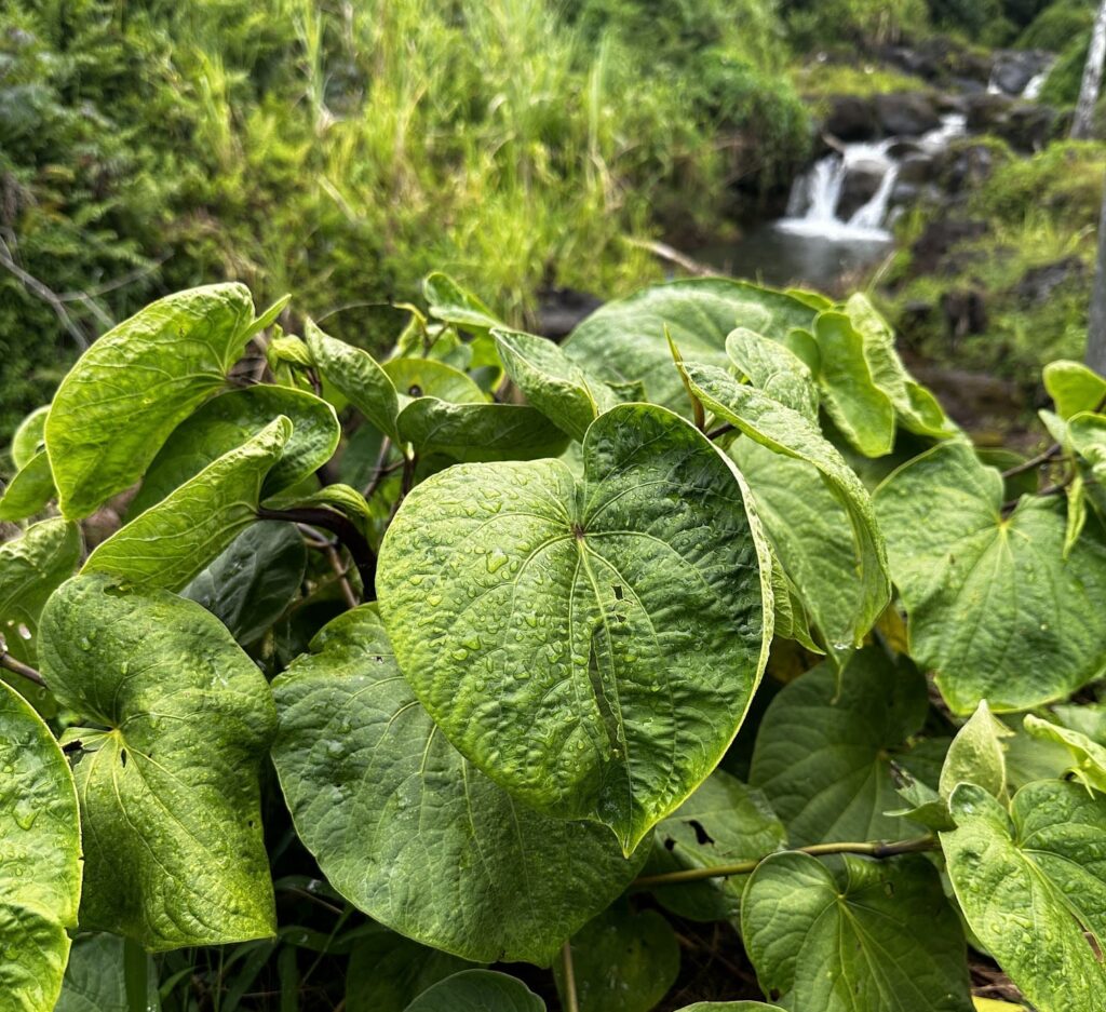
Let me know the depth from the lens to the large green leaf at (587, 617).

41.8 centimetres

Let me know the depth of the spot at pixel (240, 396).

48.0 centimetres

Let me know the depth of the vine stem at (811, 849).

49.3 centimetres

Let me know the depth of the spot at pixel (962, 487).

54.4 centimetres

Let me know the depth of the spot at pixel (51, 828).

40.9 centimetres

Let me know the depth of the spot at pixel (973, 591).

52.8 centimetres

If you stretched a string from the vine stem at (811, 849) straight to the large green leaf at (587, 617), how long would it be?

16.7 centimetres

